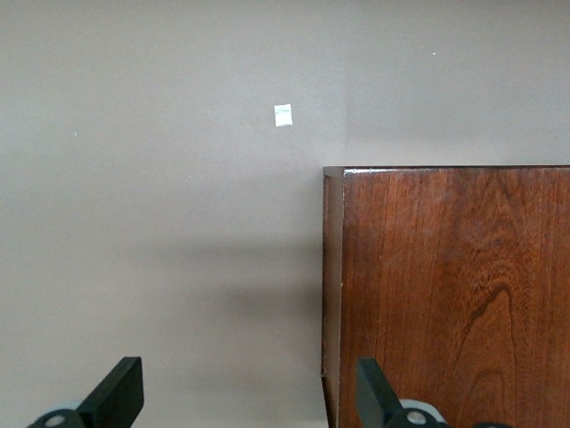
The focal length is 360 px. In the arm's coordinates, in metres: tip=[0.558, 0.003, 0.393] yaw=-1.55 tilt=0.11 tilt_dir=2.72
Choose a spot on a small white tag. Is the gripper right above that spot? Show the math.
Small white tag: pixel (283, 114)
Spot straight below the gripper: (278, 221)
Gap right in the image ≈ 0.009 m
Gap up in the image ≈ 0.156 m
Image right, in the arm's axes = (cos(yaw), sin(yaw)) = (cos(-1.55), sin(-1.55)) = (0.021, -1.000)
Image up, in the arm's axes = (-sin(yaw), cos(yaw)) = (1.000, 0.021)
Move = gap right · image right + gap up · image up = 0.009 · (0.021, -1.000) + 0.156 · (1.000, 0.021) = (0.156, -0.006) m
Goal = tip + move = (0.558, 0.003) + (0.156, -0.006) = (0.714, -0.003) m
Distance to move = √(0.156² + (-0.006)²) = 0.156 m
Lined up (within 0.02 m)? 0.156 ≥ 0.02, so no
